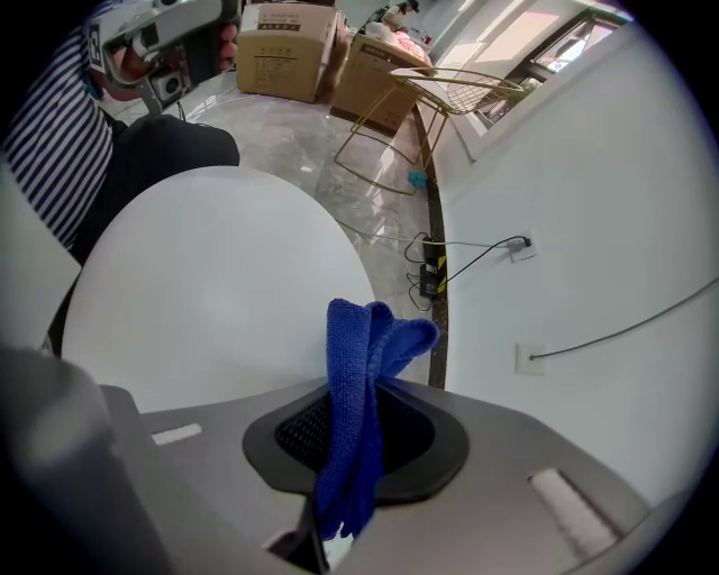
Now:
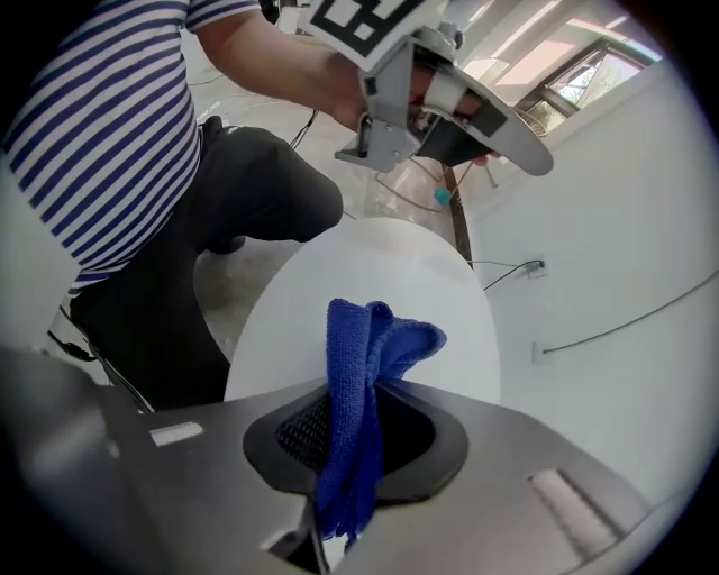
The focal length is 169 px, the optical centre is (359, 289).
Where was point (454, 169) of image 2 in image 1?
[431, 148]
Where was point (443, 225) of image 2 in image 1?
[415, 209]
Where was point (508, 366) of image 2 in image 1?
[484, 373]
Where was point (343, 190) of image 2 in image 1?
[291, 172]
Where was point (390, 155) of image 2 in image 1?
moved
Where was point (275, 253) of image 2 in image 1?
hidden
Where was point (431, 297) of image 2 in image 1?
[221, 254]
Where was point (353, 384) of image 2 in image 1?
on the gripper
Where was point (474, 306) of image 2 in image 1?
[322, 272]
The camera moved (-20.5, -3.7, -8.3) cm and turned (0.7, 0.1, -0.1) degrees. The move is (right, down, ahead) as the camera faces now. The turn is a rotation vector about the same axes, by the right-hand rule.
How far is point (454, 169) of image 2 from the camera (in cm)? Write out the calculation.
In image 1: (431, 148)
Lens distortion: too large to triangulate
Estimated depth ≈ 100.6 cm
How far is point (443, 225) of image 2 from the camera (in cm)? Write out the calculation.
In image 1: (415, 209)
Lens distortion: too large to triangulate
Estimated depth ≈ 92.0 cm
